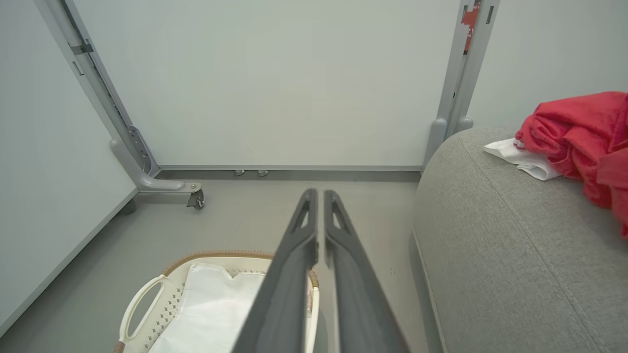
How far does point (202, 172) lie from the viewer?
40.32 inches

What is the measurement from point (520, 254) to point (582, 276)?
53 mm

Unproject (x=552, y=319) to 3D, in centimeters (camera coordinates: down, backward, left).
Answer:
(12.4, -19.5, -20.8)

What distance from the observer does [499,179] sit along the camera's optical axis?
32.4 cm

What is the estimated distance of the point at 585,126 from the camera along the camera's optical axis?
0.258 m

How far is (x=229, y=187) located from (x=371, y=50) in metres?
0.674

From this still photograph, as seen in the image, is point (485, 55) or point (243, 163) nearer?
point (485, 55)

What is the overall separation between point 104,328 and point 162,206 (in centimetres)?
44.8

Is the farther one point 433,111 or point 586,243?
point 433,111

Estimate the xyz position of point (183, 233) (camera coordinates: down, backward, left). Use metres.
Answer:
(0.184, -0.778, 0.422)

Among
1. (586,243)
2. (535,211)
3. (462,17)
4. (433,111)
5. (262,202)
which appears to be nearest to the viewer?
(586,243)

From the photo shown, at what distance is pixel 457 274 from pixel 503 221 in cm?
9.5

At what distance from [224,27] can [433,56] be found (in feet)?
1.792

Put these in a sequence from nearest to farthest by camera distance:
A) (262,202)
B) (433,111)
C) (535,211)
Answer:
(535,211) < (433,111) < (262,202)

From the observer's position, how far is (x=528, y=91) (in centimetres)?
64.7

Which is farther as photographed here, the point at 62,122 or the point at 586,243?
the point at 62,122

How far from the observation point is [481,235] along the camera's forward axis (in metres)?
0.299

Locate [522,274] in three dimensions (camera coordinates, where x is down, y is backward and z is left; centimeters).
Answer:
(9.9, -23.5, -21.0)

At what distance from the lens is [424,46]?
63.4cm

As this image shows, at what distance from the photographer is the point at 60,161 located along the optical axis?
0.607 meters

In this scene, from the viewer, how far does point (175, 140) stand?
90.2 cm

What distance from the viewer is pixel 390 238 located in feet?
2.273

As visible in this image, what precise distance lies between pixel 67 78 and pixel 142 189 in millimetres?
378
